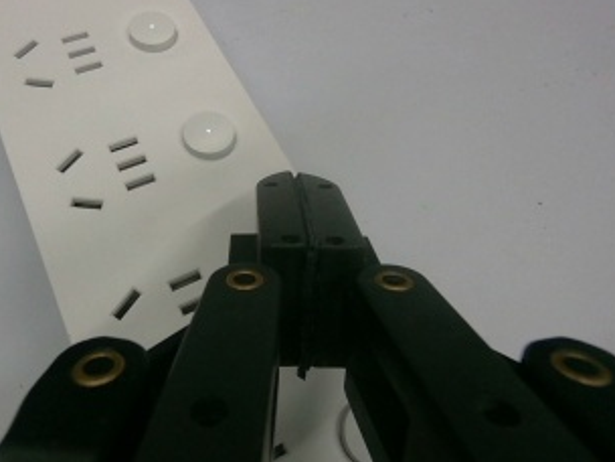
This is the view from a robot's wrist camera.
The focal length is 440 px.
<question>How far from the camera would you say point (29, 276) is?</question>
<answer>The z-distance from the camera to point (29, 276) is 12.6 cm.</answer>
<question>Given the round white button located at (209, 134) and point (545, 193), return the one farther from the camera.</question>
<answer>From the camera's viewpoint, the farther of the round white button located at (209, 134) and point (545, 193) is point (545, 193).</answer>
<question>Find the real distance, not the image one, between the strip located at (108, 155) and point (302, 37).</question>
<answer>distance from the strip located at (108, 155) to point (302, 37) is roughly 11.3 cm</answer>
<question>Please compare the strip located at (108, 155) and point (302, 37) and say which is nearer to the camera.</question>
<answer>Out of the strip located at (108, 155) and point (302, 37), closest to the camera is the strip located at (108, 155).</answer>
